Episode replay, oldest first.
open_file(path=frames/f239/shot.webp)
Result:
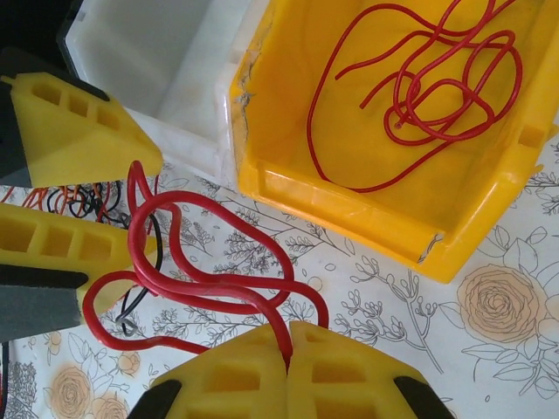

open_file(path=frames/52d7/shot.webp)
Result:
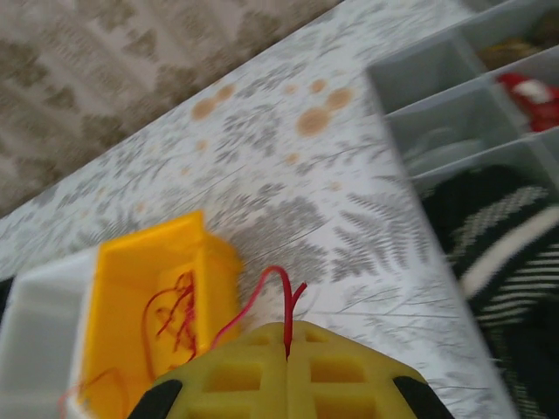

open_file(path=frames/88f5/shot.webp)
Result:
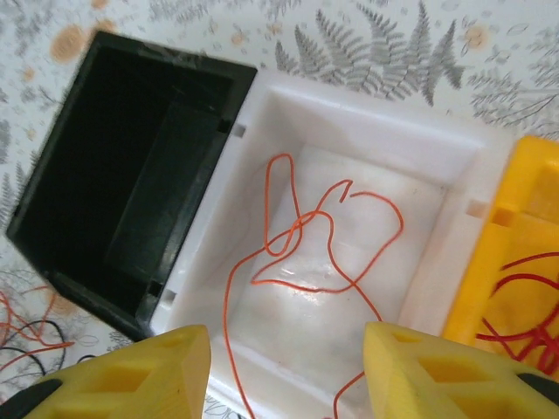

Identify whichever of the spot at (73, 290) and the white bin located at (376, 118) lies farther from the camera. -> the spot at (73, 290)
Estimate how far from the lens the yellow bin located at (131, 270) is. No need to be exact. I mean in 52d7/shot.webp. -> 35 centimeters
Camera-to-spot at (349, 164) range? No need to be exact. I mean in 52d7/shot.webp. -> 36 centimeters
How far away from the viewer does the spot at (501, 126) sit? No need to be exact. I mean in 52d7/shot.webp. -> 25 centimeters
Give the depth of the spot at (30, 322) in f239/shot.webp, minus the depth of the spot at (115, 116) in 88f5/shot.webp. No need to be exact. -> -12 centimeters
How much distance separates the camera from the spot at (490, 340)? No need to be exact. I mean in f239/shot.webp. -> 17 centimeters
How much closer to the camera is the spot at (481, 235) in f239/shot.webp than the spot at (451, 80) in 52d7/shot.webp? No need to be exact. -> 17 centimeters
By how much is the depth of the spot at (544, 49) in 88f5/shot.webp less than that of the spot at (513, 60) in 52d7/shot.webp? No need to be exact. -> 7 centimeters
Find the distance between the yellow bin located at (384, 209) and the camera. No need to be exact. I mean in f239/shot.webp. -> 16 centimeters
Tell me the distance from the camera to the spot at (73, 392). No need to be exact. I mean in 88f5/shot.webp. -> 6 centimeters
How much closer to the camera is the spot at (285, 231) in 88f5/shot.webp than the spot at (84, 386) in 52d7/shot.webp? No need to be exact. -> 4 centimeters
